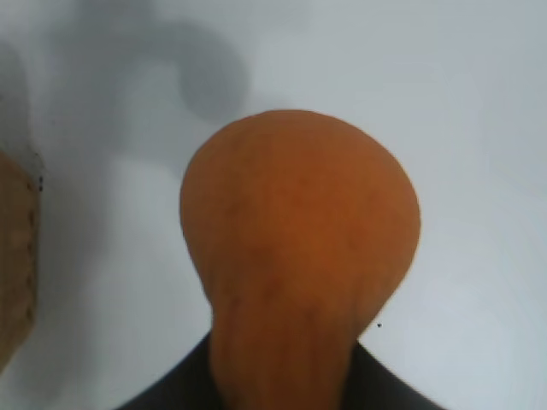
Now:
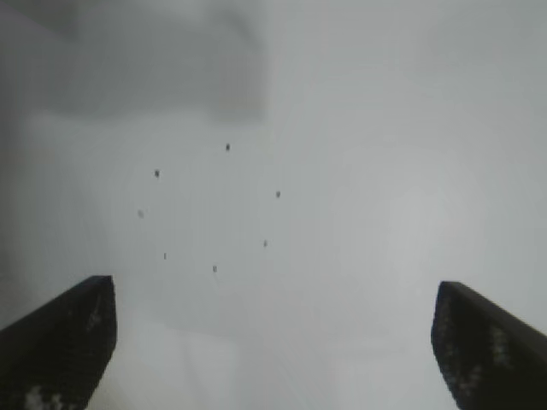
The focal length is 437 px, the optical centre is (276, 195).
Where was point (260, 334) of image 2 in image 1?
out of view
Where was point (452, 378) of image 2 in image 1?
on the gripper
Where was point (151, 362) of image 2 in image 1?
out of view
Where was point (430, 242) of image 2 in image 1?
out of view
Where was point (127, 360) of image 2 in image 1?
out of view
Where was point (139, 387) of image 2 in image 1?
out of view
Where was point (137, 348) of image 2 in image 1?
out of view
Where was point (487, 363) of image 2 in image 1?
on the gripper
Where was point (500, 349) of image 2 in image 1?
on the gripper
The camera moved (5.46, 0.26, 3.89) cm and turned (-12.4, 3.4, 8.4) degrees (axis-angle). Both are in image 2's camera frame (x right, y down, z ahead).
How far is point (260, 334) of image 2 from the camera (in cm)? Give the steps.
Same point in image 1: out of view, so can't triangulate
Depth ~ 31.1 cm
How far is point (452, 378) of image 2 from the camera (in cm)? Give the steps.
Same point in image 1: it moves with the camera, so can't triangulate
Depth ~ 11.2 cm
